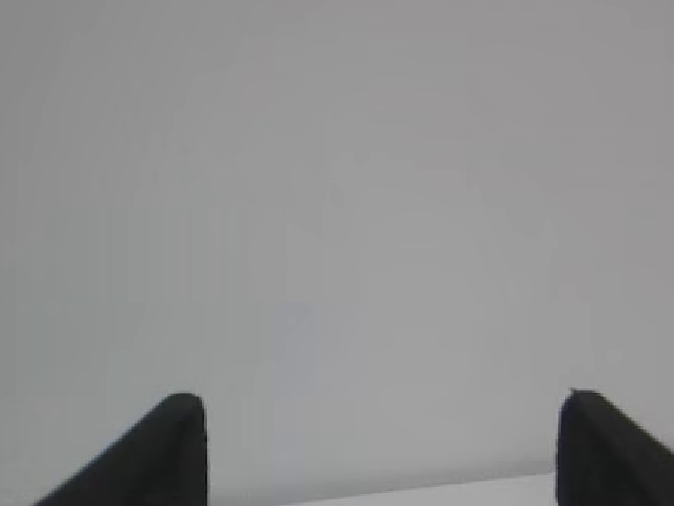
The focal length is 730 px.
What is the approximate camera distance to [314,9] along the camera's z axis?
0.50 metres

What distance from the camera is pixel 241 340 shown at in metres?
0.61

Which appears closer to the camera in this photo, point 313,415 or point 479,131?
point 479,131

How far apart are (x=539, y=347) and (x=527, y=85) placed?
0.797 ft

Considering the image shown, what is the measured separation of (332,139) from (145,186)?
141 mm

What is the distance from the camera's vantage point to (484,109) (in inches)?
21.36

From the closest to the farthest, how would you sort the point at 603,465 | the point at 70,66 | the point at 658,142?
the point at 603,465 → the point at 70,66 → the point at 658,142

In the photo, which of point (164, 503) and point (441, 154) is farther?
point (441, 154)

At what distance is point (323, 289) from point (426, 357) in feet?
0.39

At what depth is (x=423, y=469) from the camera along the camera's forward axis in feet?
2.31

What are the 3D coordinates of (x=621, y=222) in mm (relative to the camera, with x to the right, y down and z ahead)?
(237, -25, 602)

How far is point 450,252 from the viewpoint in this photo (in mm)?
597

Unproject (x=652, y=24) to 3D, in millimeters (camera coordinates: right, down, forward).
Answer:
(229, -166, 525)

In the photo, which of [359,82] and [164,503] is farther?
[359,82]

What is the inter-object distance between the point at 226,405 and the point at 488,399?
0.783 ft

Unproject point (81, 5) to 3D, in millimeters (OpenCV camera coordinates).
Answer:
(-163, -159, 480)

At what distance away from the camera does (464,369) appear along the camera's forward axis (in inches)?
25.80

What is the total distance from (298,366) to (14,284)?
0.23m

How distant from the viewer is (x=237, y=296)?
595 millimetres

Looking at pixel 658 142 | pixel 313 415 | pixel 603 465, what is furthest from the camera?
pixel 313 415

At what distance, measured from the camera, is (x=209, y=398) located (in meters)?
0.64

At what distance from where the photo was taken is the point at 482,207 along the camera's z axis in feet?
1.91

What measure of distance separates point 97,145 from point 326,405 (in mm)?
296
